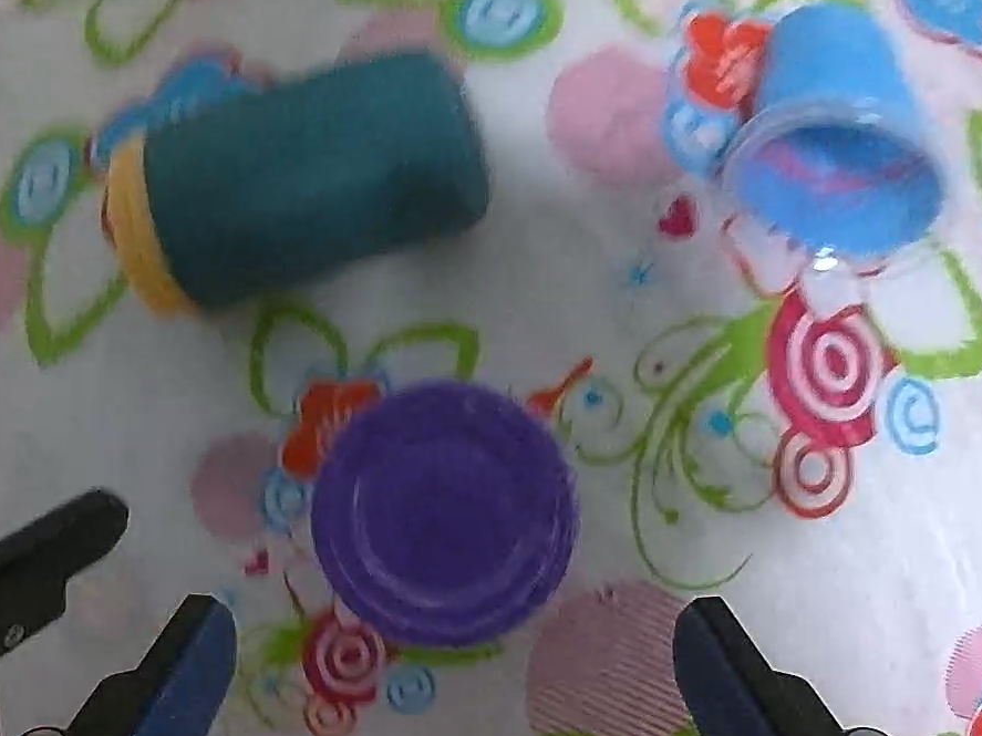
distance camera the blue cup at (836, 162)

21.1 cm

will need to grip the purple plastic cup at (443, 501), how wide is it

5.2 cm

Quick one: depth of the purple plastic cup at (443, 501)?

13.4 cm

